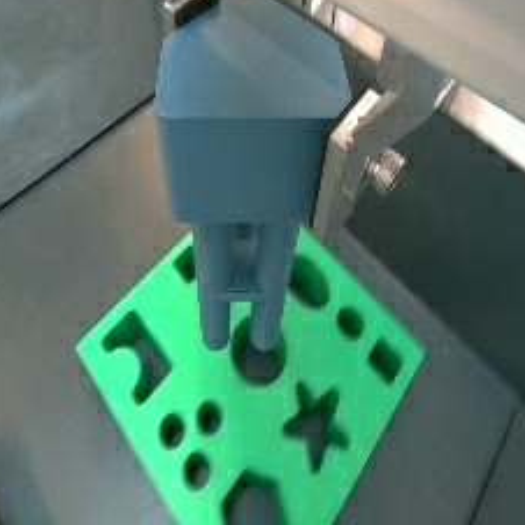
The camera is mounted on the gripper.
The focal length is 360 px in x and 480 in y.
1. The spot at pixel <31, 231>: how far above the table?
It's 0.0 centimeters up.
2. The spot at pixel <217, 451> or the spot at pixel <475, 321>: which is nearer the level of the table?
It's the spot at pixel <475, 321>.
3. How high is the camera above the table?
The camera is at 37.2 centimeters.
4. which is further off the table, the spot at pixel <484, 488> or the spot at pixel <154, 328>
It's the spot at pixel <154, 328>.
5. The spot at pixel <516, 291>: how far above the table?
It's 8.4 centimeters up.
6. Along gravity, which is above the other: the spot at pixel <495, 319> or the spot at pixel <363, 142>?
The spot at pixel <363, 142> is higher.
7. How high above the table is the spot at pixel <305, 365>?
It's 5.0 centimeters up.
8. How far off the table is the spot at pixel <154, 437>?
It's 5.0 centimeters up.
